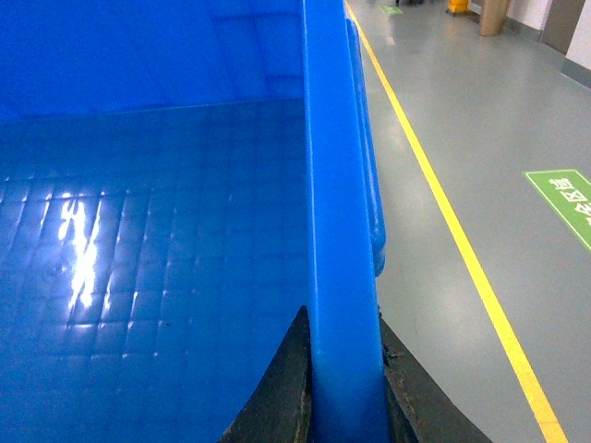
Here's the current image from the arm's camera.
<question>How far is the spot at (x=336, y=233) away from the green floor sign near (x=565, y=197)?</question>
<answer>Between the spot at (x=336, y=233) and the green floor sign near (x=565, y=197), the distance is 202cm.</answer>
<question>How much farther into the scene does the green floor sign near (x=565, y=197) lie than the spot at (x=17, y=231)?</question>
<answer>Depth-wise, the green floor sign near (x=565, y=197) exceeds the spot at (x=17, y=231) by 142cm.</answer>
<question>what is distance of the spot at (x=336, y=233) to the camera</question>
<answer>Measured from the camera, the spot at (x=336, y=233) is 9cm away.</answer>
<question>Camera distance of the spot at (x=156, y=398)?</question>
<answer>The distance between the lens and the spot at (x=156, y=398) is 23cm.</answer>
